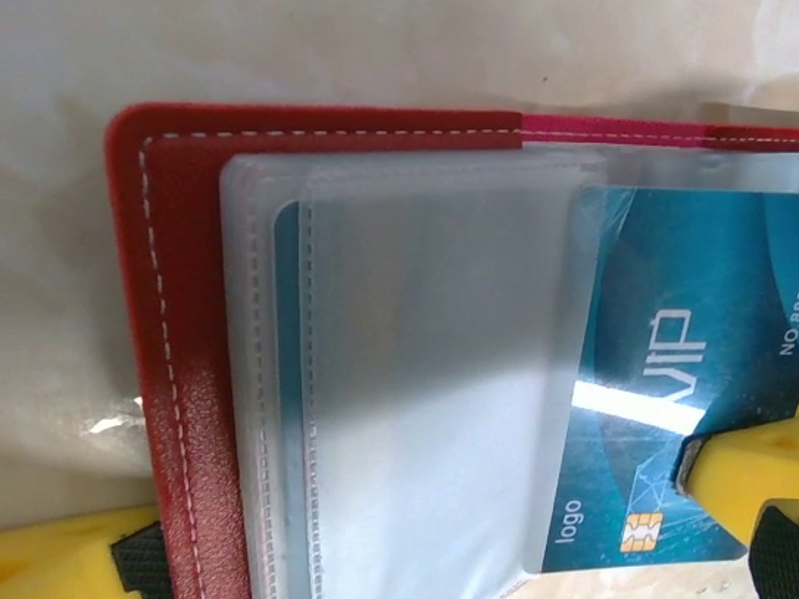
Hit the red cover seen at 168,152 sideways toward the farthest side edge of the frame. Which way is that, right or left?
right
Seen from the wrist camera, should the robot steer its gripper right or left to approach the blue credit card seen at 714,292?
right
